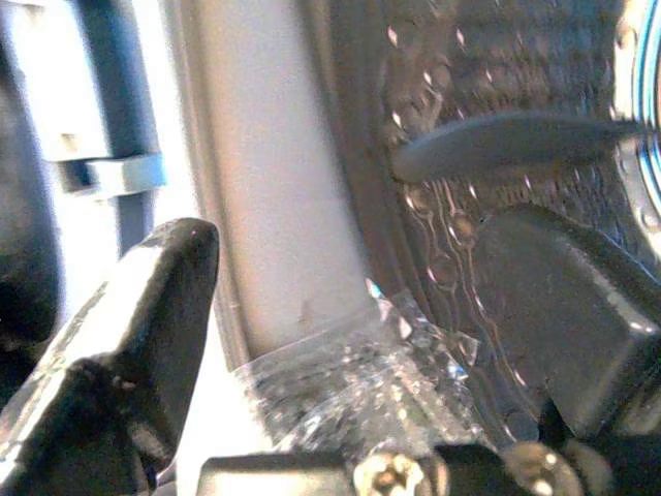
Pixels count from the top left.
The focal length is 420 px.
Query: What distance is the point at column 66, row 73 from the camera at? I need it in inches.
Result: ~8.3 inches
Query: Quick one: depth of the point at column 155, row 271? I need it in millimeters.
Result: ~67 millimeters
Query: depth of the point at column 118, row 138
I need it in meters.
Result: ~0.217 meters
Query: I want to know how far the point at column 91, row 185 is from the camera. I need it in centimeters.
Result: ~22.7 centimeters
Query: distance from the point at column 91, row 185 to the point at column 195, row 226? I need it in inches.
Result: ~7.1 inches
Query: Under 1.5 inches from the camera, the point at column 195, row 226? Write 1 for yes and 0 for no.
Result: 0
